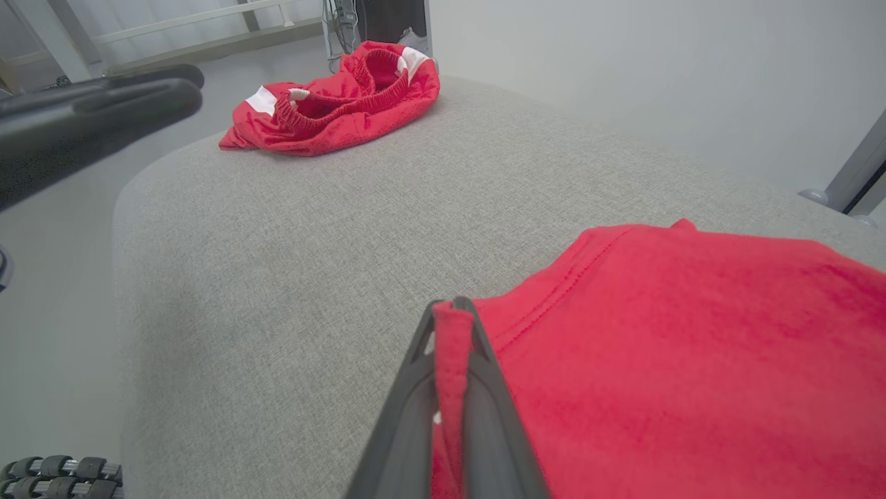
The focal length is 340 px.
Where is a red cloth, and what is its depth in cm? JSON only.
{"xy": [321, 116], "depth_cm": 32.8}
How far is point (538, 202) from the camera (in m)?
0.240
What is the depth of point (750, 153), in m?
0.507
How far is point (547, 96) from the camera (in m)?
0.760
